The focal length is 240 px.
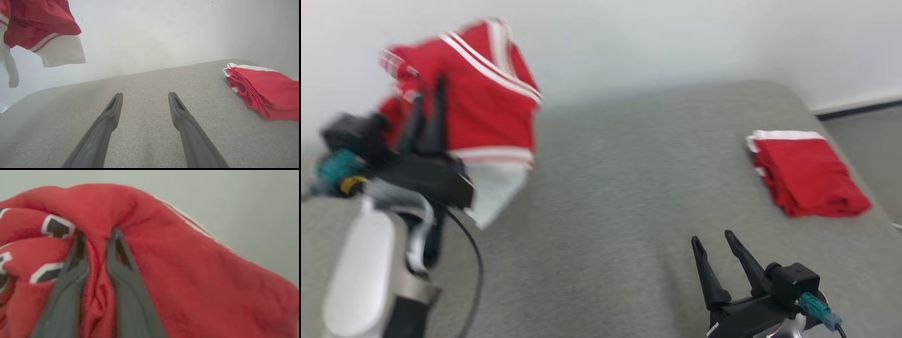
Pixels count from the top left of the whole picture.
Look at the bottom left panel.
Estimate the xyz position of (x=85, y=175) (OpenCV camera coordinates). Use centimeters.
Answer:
(-12.5, -15.8, 44.8)

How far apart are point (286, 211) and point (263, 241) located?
128mm

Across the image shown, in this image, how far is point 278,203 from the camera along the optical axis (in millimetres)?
828

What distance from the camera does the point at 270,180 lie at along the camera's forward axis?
76.6 centimetres

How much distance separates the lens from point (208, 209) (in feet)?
2.188

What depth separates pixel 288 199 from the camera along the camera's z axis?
2.791ft

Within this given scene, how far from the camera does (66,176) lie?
1.401ft

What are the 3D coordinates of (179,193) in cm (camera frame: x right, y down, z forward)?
(7.4, -15.0, 59.6)

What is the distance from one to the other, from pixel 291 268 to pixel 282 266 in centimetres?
6.7

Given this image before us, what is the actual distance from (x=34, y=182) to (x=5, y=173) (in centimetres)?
5.4

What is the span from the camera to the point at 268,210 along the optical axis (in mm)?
812

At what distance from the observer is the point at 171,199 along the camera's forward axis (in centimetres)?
58.8

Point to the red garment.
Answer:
(197,286)

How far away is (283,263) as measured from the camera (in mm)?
964
